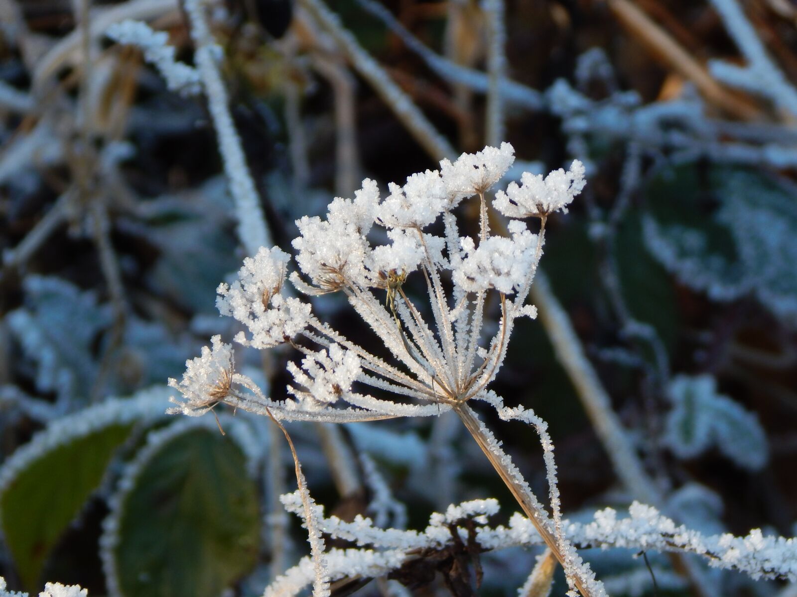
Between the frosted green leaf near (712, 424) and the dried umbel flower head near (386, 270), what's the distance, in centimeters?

The distance is about 14.5 cm.

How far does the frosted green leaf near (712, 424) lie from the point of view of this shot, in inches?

About 10.2 in from the camera.

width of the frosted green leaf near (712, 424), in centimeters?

My estimate is 1.6 cm.

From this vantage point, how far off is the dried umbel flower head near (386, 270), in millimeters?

The camera is 136 mm from the dried umbel flower head near (386, 270).

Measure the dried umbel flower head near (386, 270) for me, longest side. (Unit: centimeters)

I make the dried umbel flower head near (386, 270) about 5.1 cm.

